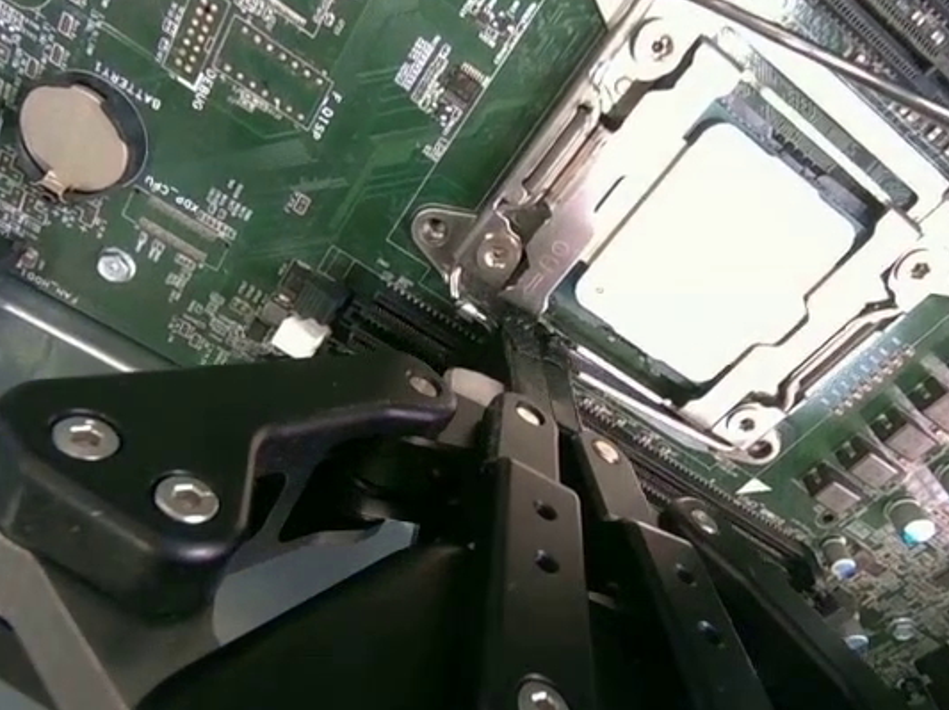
Any idea how wide the coin battery is?
Options: 0.6 cm | 2.3 cm | 0.3 cm | 1.1 cm
-> 2.3 cm
Range to the thin metal lever rod?
Options: 12.4 cm | 36.8 cm | 7.2 cm | 21.3 cm
-> 12.4 cm
What's the distance to the cpu cover from the camera position?
Options: 6.7 cm | 1.6 cm | 14.0 cm | 3.2 cm
-> 14.0 cm
